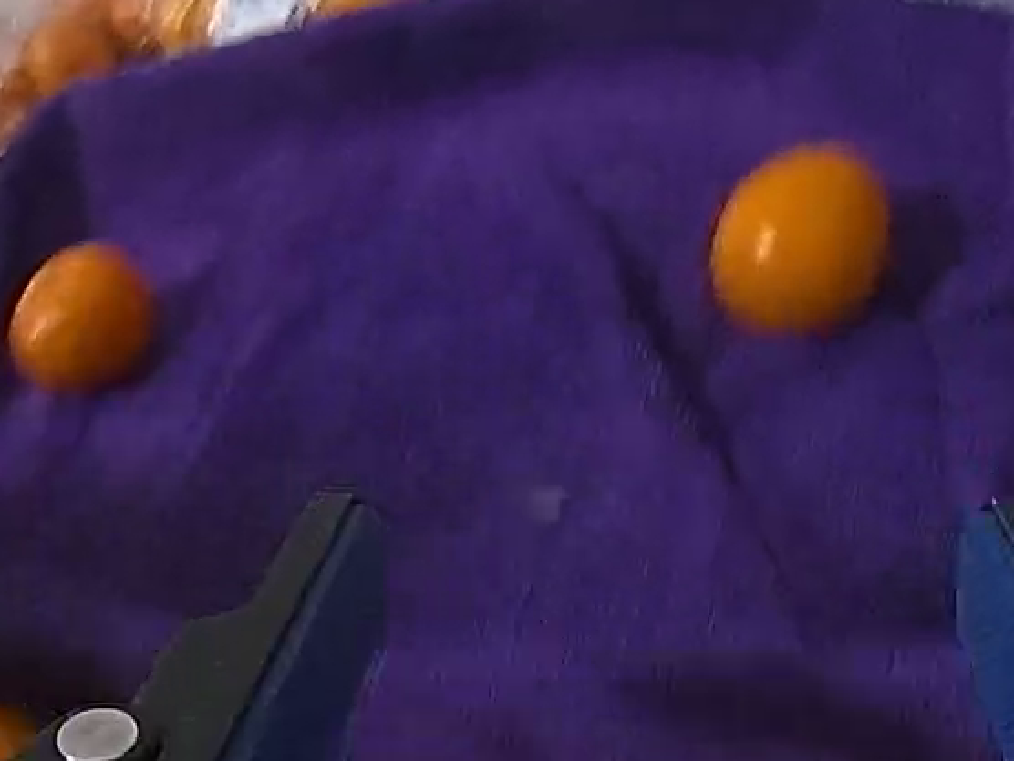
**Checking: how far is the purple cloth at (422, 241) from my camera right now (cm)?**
28.1 centimetres.

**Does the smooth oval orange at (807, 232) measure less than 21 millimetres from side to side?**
No.

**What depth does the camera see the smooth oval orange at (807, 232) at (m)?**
0.205 metres.

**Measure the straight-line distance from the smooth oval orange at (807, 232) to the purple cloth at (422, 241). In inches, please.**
4.6 inches.

